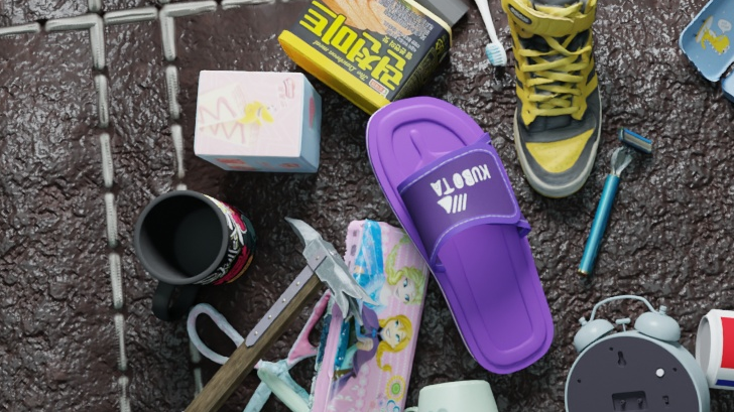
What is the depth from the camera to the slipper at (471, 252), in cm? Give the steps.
Edges: (403, 98), (534, 362)
Physical size across the view: about 25.7 cm
Size in the image = sqrt((534 - 403)^2 + (362 - 98)^2) = 295 px
Focal length: about 930 px
Distance = focal length * physical size / size in the image = 930 * 25.7 / 295 = 81.0 cm
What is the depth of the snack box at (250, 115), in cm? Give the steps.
Edges: (194, 121), (321, 121)
Physical size across the view: about 11.6 cm
Size in the image = 321 - 194 = 127 px
Distance = focal length * physical size / size in the image = 930 * 11.6 / 127 = 84.9 cm
